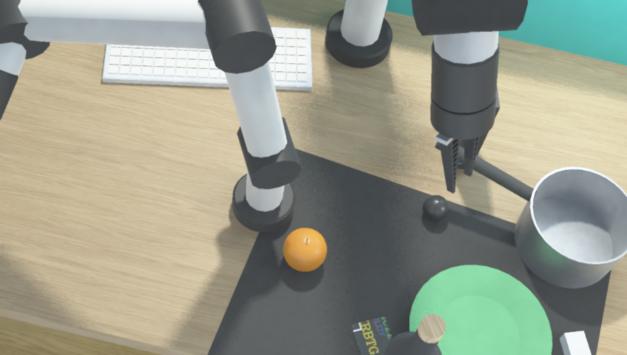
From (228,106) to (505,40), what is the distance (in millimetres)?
539

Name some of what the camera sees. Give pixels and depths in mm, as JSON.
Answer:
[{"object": "pot", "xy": [568, 222], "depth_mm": 1509}]

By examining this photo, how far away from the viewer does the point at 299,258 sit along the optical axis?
1374 mm

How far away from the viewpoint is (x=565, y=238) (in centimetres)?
149.3

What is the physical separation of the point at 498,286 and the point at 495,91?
47.9 cm

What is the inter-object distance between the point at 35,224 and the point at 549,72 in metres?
0.938

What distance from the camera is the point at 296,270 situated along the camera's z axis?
4.655 feet

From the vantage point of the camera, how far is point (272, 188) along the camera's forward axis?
1.342 metres

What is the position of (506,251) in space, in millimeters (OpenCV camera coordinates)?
(311, 119, 1474)

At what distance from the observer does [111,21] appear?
3.660ft

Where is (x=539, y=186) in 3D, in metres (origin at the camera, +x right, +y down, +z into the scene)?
(0.357, 0.013, 1.447)

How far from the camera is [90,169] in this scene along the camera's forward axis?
4.835 ft

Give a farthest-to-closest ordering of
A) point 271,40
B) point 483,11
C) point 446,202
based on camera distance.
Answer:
1. point 446,202
2. point 271,40
3. point 483,11

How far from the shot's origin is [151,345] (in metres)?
1.335

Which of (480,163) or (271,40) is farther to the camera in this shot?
(480,163)

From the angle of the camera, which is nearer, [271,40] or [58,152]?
[271,40]

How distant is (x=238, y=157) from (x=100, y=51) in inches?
12.67

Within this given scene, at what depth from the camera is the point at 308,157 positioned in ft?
5.009
